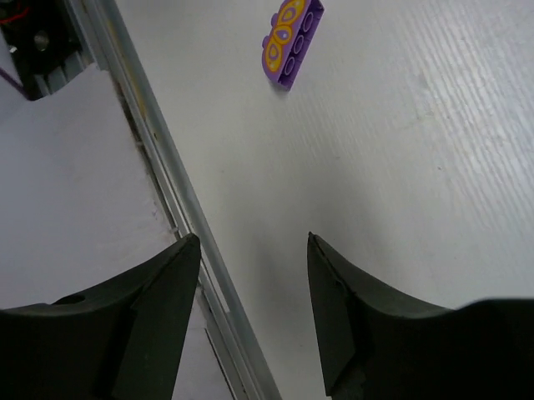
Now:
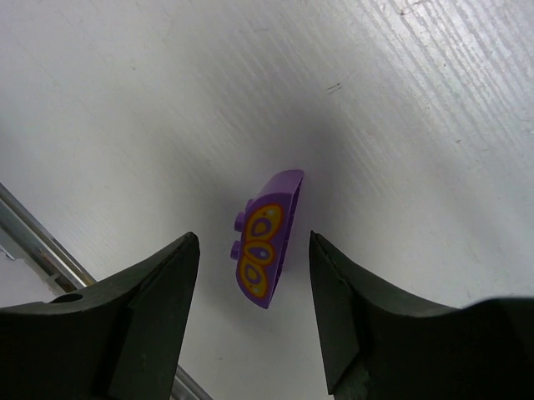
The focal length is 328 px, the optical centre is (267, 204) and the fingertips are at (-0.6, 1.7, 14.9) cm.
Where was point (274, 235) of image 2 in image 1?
[295, 20]
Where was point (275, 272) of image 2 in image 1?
[289, 50]
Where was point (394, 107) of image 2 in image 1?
out of view
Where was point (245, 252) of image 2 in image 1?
[273, 34]
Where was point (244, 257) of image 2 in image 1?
[271, 39]
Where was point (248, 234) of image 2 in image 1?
[279, 20]
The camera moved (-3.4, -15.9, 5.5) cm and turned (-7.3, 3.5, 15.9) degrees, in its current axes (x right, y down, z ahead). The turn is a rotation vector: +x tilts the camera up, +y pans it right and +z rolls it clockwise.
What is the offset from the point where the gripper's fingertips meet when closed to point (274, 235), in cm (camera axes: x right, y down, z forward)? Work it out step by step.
In image 1: (295, 20)
Lens distortion: small
Corrected for the turn = (295, 20) rotated by (7.3, -3.5, -15.9) degrees = (215, -37)
Disparity in y = -37 - 235 = -272 px
Pixels from centre = -37 - 204 = -241 px
Depth = (focal length × move down - pixels from centre × move ahead) / disparity = (328 × (-15.9) - (-241) × 5.5) / (-272) = (-5215.2 - (-1325.5)) / (-272) = -3889.7 / (-272) = 14.3 cm
Right of the camera = (x - centre x) × depth / focal length = (274 - 267) × 14.3 / 328 = 0.3 cm
Down from the camera = (y - centre y) × depth / focal length = (235 - 204) × 14.3 / 328 = 1.4 cm
From the fingertips = (right, down, depth) - fingertips = (0.3, 1.4, 14.3) - (-0.6, 1.7, 14.9) = (0.9, -0.3, -0.6) cm
Between the fingers? yes
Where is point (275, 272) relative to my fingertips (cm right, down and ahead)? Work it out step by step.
In image 1: (289, 50)
Lens distortion: small
Corrected for the turn = (289, 50) rotated by (7.3, -3.5, -15.9) degrees = (218, -2)
Disparity in y = -2 - 272 = -274 px
Pixels from centre = -2 - 204 = -206 px
Depth = (focal length × move down - pixels from centre × move ahead) / disparity = (328 × (-15.9) - (-206) × 5.5) / (-274) = (-5215.2 - (-1133)) / (-274) = -4082.2 / (-274) = 14.9 cm
Right of the camera = (x - centre x) × depth / focal length = (275 - 267) × 14.9 / 328 = 0.4 cm
Down from the camera = (y - centre y) × depth / focal length = (272 - 204) × 14.9 / 328 = 3.1 cm
From the fingertips = (right, down, depth) - fingertips = (0.4, 3.1, 14.9) - (-0.6, 1.7, 14.9) = (1.0, 1.4, 0.0) cm
Between the fingers? yes
